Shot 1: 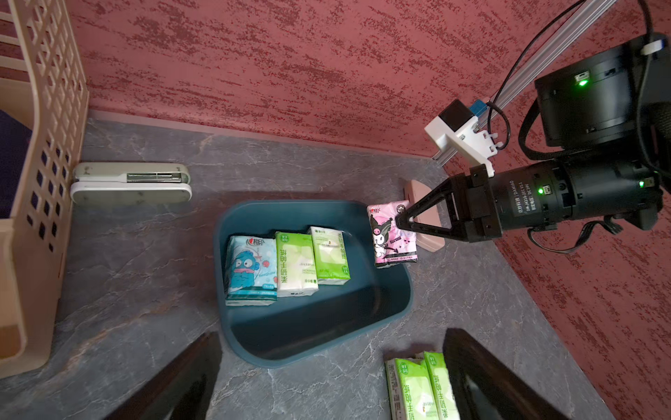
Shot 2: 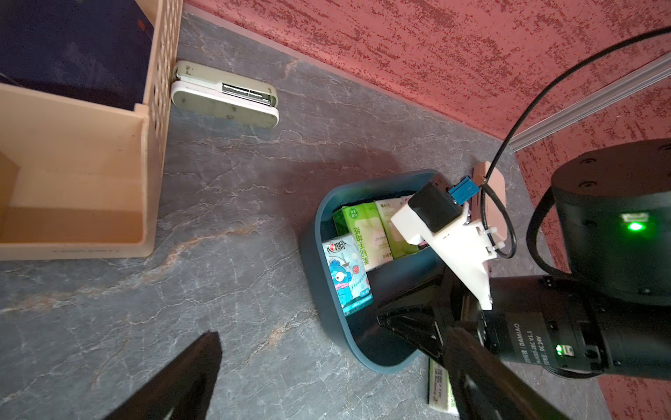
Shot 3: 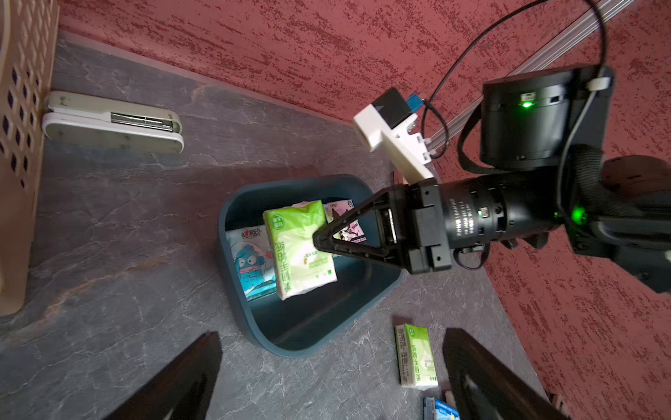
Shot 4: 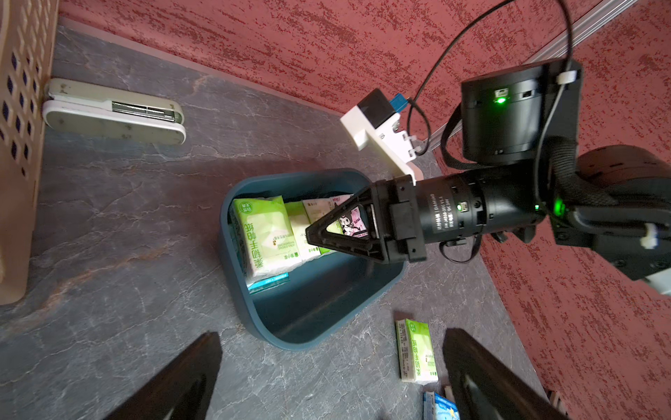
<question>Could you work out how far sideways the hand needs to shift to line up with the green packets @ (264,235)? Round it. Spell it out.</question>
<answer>Left: seven centimetres.</answer>
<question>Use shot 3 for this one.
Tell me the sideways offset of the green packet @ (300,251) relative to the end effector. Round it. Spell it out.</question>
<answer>Left: three centimetres.</answer>
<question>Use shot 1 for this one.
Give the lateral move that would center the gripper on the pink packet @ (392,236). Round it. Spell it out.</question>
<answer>Right: seven centimetres.</answer>
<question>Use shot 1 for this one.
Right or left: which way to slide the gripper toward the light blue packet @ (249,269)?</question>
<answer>Left.</answer>
